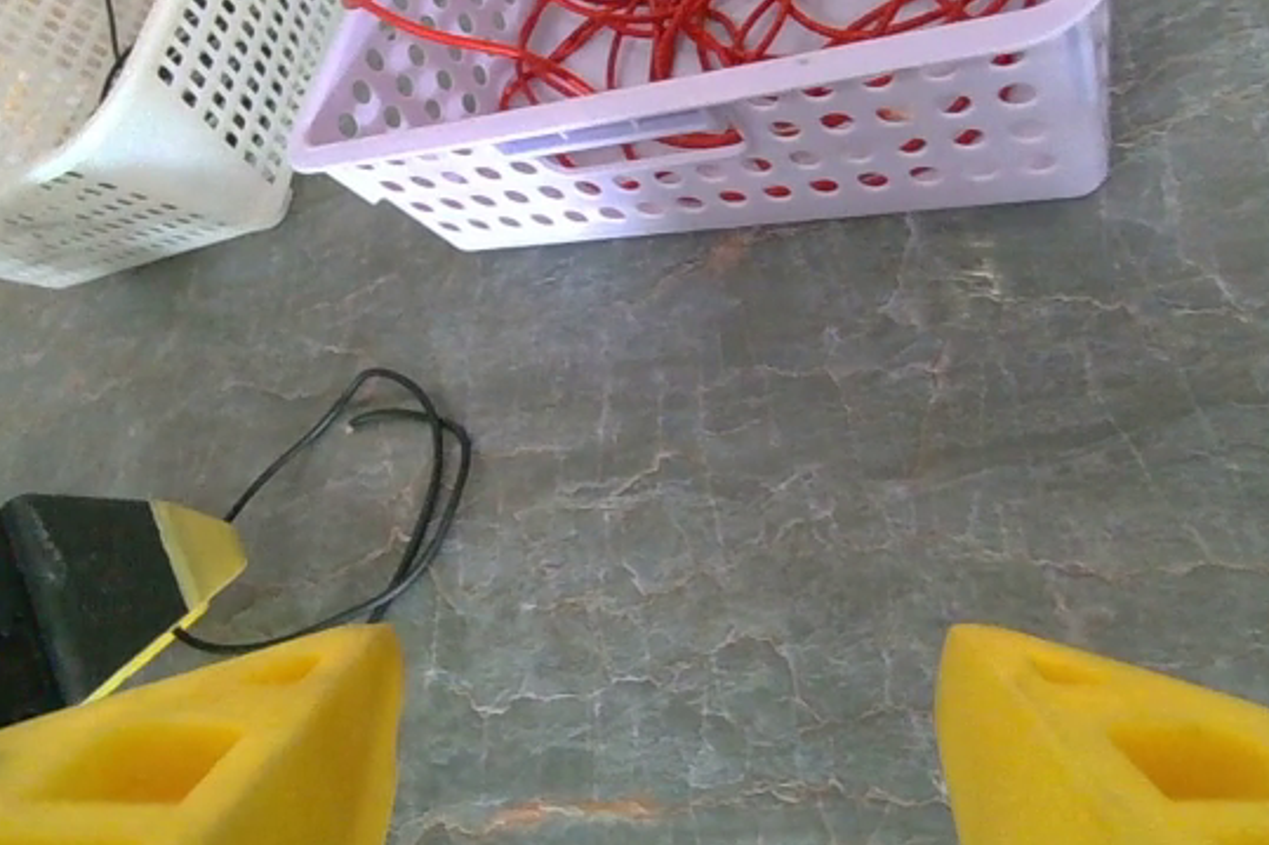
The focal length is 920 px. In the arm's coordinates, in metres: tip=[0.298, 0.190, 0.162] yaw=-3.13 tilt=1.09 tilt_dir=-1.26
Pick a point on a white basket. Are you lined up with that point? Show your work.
White basket: pixel (38, 189)
Where the gripper would land if it went straight down: (994, 786)
Error right in the picture ≈ -0.304 m
Error up in the picture ≈ 0.214 m
Picture right, in the arm's axes = (cos(yaw), sin(yaw)) = (cos(-3.13), sin(-3.13)) = (-1.000, -0.012)
Picture up, in the arm's axes = (-sin(yaw), cos(yaw)) = (0.012, -1.000)
Move = error right × picture right + error up × picture up = -0.304 × (-1.000, -0.012) + 0.214 × (0.012, -1.000) = (0.307, -0.210) m
New position = tip + move = (0.298, 0.190) + (0.307, -0.210) = (0.605, -0.020) m
Length of the move = √(0.307² + (-0.210)²) = 0.372 m
Lined up (within 0.02 m)? 0.372 ≥ 0.02, so no
